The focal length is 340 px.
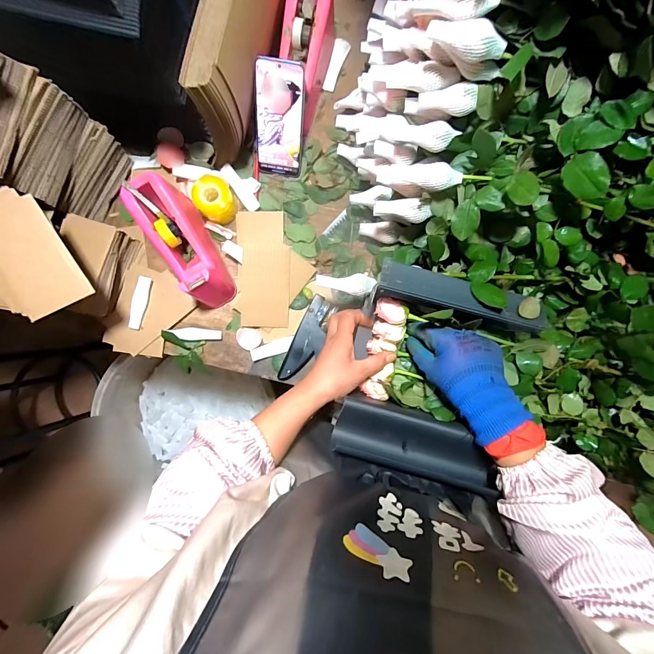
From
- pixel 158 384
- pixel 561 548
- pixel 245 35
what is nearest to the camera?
pixel 561 548

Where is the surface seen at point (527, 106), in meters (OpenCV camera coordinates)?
(0.239, -0.262, 0.401)

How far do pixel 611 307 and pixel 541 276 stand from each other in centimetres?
9.7

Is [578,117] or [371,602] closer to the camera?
[371,602]

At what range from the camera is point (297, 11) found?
0.526 metres

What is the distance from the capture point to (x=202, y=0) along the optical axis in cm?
39.9

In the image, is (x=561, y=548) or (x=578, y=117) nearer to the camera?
(x=561, y=548)

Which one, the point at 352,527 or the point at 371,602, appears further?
the point at 352,527

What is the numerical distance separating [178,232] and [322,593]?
0.487 meters

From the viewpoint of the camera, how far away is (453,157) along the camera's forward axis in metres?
0.453

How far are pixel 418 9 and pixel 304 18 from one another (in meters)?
0.253

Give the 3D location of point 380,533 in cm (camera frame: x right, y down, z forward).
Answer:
(4.0, 15.5, 25.3)

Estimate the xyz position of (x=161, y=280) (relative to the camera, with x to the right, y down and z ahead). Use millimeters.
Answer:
(-280, -79, 571)

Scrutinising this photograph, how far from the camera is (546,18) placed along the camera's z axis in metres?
0.338

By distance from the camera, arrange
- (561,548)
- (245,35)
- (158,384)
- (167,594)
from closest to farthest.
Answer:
(167,594), (561,548), (245,35), (158,384)

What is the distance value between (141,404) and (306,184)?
0.963m

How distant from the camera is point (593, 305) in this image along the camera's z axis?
0.484 meters

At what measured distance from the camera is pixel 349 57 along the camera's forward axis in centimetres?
61.2

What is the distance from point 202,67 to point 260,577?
0.513m

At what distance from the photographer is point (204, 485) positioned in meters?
0.346

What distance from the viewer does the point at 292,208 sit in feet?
1.951

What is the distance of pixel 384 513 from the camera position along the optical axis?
272mm

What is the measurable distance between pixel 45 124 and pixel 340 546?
585 mm
